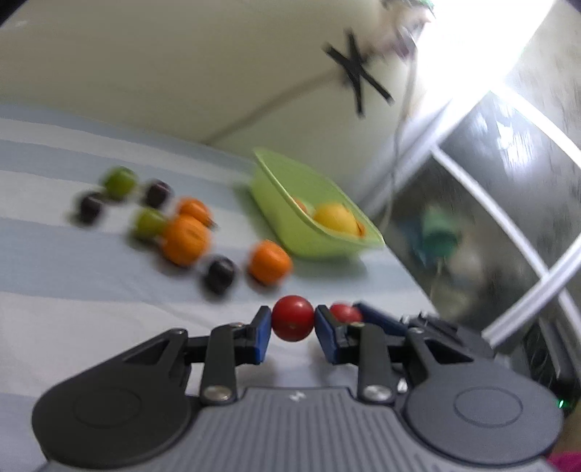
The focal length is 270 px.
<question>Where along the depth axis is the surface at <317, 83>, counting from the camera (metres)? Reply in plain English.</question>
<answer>0.424 m from the camera.</answer>
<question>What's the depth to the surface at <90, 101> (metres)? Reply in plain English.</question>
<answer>Estimated at 0.249 m.</answer>
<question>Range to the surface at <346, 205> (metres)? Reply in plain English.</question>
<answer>Somewhere near 0.424 m.</answer>
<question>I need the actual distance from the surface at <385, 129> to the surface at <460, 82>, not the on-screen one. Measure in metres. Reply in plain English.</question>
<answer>Straight line: 0.265 m.</answer>
